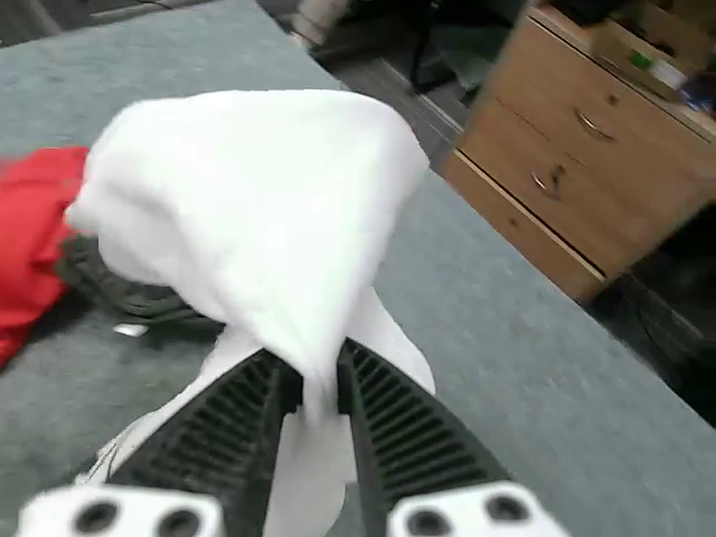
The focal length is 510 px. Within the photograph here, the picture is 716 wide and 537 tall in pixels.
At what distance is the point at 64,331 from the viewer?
0.370 meters

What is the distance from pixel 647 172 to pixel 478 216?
601 millimetres

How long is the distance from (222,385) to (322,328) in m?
0.032

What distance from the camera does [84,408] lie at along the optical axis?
345 millimetres

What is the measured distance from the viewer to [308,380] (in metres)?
0.123

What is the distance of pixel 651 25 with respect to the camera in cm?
91.3

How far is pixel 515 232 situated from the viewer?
4.014ft

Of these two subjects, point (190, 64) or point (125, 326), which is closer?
point (125, 326)

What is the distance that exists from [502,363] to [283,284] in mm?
322

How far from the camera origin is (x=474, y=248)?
46.9 centimetres

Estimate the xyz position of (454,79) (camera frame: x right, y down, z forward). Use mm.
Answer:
(343, -606, 1696)

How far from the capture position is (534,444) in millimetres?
380

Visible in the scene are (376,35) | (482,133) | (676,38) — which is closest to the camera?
(676,38)

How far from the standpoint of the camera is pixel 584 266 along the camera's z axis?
1.113 m

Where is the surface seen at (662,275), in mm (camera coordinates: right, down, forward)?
(834, 37, 1369)

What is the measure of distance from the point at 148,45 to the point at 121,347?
0.351 metres

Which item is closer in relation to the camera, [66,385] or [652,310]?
[66,385]

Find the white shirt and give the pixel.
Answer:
(245, 213)
